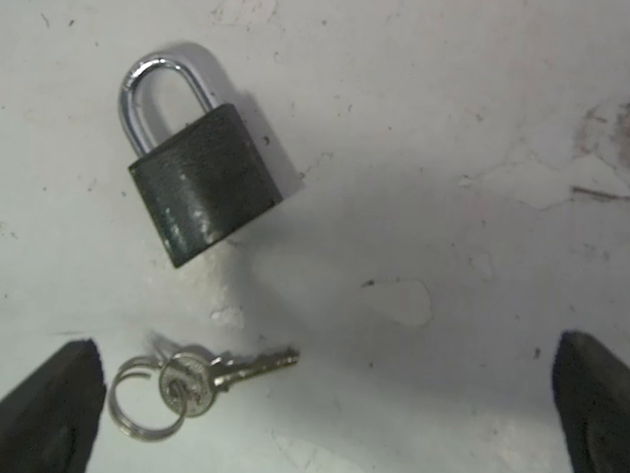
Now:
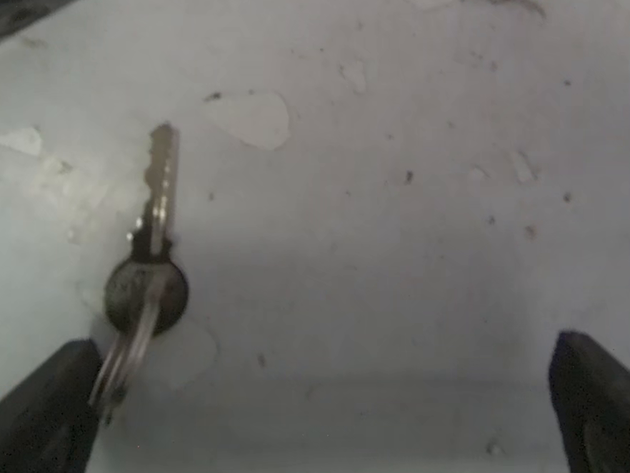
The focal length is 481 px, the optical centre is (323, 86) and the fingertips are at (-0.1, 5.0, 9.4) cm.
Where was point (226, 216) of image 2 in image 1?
[384, 381]
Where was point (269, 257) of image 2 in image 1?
[420, 418]
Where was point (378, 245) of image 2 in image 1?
[514, 412]
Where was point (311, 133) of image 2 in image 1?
[449, 313]
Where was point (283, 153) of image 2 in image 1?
[427, 329]
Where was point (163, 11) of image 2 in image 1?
[327, 218]
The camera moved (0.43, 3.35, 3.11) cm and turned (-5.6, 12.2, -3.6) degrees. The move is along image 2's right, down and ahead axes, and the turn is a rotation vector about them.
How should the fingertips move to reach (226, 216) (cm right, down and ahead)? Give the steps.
Match in image 1: (384, 381)
Lens distortion: small, but non-square pixels can throw off triangulation
Estimated depth ≈ 9.9 cm
Right of the camera ≈ -2.0 cm
Down from the camera ≈ 2.5 cm
Offset = (right, down, depth) − fingertips = (-2.0, 2.5, 9.9) − (-0.1, 5.0, 9.4) = (-1.9, -2.5, 0.5) cm
Between the fingers? no
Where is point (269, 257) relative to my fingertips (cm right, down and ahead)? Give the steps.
Match in image 1: (420, 418)
Lens distortion: small, but non-square pixels can throw off triangulation
Estimated depth ≈ 10.0 cm
Right of the camera ≈ -1.1 cm
Down from the camera ≈ 3.3 cm
Offset = (right, down, depth) − fingertips = (-1.1, 3.3, 10.0) − (-0.1, 5.0, 9.4) = (-1.0, -1.7, 0.6) cm
Between the fingers? maybe
